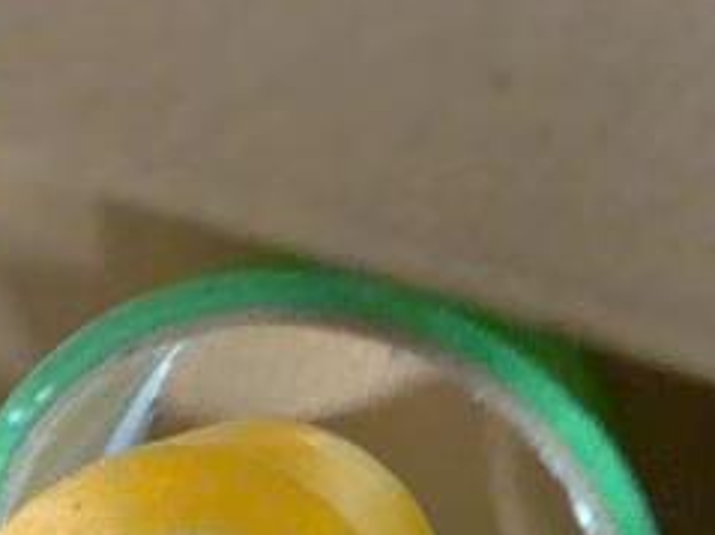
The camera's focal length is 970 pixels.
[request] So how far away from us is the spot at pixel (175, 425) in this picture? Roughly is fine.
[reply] about 17cm
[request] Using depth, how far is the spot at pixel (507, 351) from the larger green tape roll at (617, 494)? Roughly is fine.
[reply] about 2cm
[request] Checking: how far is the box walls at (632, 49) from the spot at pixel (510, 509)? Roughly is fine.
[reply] about 12cm
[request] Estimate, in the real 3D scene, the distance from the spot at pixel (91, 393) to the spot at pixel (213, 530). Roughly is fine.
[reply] about 3cm
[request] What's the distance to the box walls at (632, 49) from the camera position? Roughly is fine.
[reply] about 6cm
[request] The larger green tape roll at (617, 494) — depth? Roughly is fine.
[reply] about 11cm
